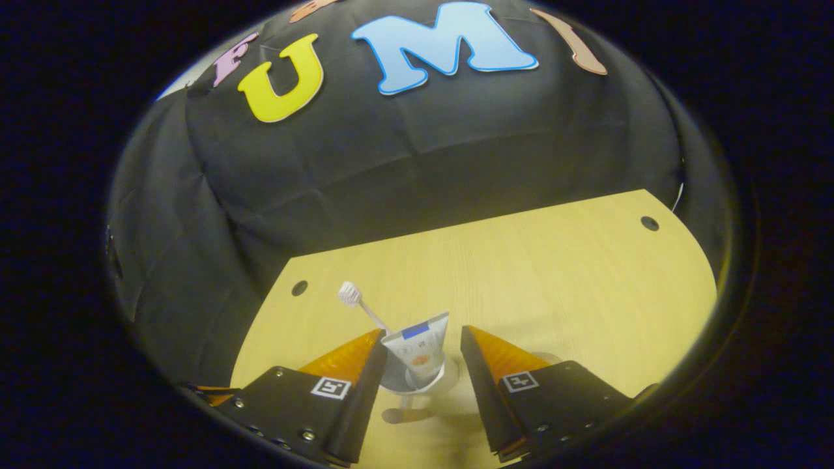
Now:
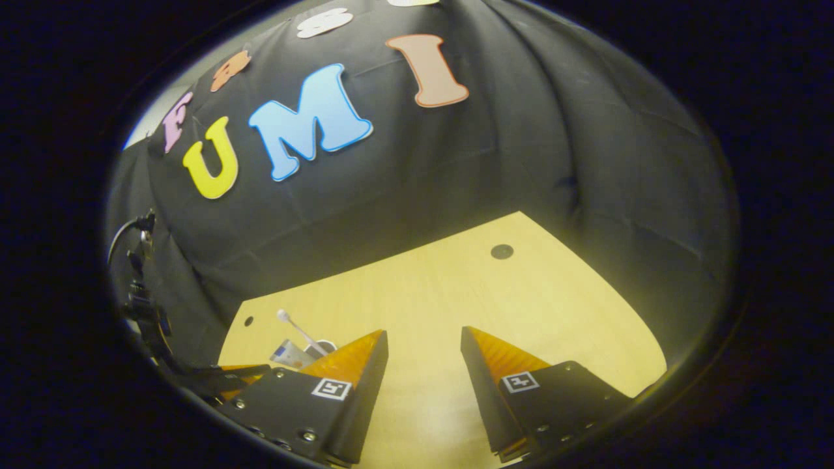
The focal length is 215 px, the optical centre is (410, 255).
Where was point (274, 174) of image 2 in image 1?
[383, 86]
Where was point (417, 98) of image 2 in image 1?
[574, 57]
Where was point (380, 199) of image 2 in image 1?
[533, 139]
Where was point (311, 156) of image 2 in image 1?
[451, 71]
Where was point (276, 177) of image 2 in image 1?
[386, 90]
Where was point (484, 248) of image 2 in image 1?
[633, 216]
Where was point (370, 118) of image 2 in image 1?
[534, 55]
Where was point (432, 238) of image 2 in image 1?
[570, 199]
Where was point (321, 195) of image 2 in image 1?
[458, 117]
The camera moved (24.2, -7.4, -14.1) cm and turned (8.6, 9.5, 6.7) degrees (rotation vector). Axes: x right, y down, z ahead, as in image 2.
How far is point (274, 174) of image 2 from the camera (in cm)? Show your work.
In image 1: (383, 86)
Lens distortion: too large to triangulate
Estimated depth ≈ 47.4 cm
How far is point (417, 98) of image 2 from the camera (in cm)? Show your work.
In image 1: (574, 57)
Lens distortion: too large to triangulate
Estimated depth ≈ 38.8 cm
